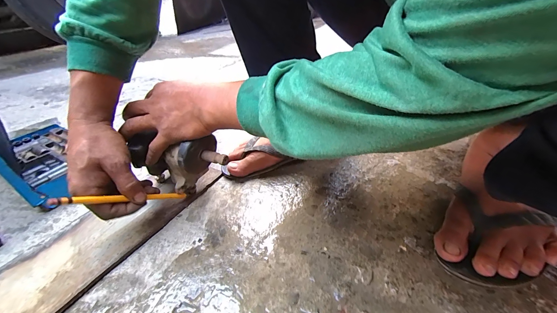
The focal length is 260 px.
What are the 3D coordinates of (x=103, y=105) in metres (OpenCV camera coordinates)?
(-0.214, -0.062, 0.316)

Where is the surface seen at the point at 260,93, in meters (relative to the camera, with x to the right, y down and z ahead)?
(-0.017, -0.059, 0.244)

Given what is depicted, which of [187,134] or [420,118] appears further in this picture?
[187,134]

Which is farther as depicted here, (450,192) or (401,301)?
(450,192)

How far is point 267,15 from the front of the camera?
0.34m

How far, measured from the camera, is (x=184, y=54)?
5.483 feet

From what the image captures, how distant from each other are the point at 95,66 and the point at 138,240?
231mm

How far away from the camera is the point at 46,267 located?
1.113 feet

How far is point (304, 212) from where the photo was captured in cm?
38.0

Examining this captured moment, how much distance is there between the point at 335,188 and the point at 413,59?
308 mm

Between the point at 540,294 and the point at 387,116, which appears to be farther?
the point at 540,294

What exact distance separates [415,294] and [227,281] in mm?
206

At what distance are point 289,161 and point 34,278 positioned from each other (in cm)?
39.2

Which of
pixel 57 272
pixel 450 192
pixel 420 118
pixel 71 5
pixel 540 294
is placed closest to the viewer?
pixel 420 118

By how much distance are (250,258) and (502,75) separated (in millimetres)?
299

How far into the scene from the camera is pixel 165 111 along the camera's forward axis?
0.34 metres

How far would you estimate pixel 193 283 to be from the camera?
305 mm

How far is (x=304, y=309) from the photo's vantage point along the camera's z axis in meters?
0.27

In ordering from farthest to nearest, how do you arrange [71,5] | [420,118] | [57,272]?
1. [57,272]
2. [71,5]
3. [420,118]

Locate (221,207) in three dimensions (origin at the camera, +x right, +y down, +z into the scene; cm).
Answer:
(-9.0, 8.0, 40.7)

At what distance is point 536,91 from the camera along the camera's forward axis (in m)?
0.11

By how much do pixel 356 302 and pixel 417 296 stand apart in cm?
6.2

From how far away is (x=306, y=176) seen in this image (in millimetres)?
450
